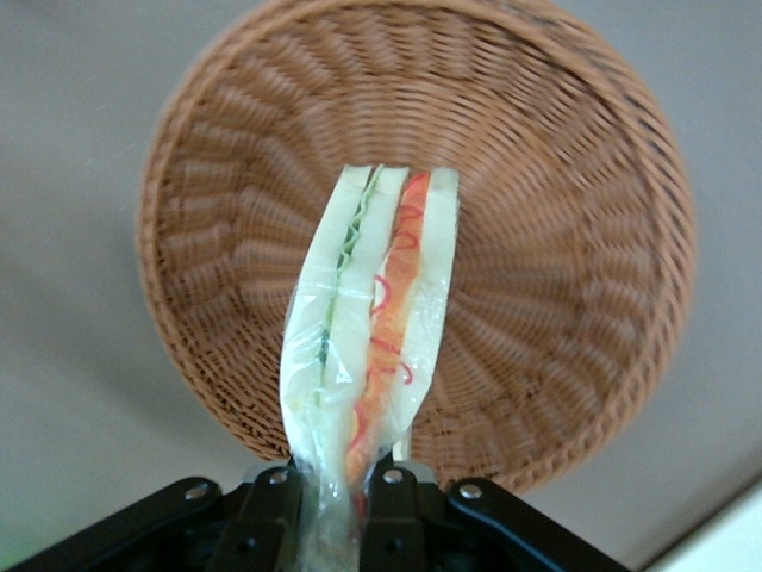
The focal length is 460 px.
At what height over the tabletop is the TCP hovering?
5.9 inches.
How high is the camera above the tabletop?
11.1 inches.
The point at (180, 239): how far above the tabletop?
1.6 inches.
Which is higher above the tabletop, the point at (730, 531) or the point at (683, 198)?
The point at (683, 198).
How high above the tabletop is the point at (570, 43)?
2.2 inches.
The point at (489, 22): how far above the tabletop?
2.1 inches.
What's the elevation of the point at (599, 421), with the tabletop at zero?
2.3 inches.
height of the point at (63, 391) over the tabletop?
0.0 inches.
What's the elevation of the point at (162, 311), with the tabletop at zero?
2.1 inches.
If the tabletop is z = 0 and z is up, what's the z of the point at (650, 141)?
2.2 inches.
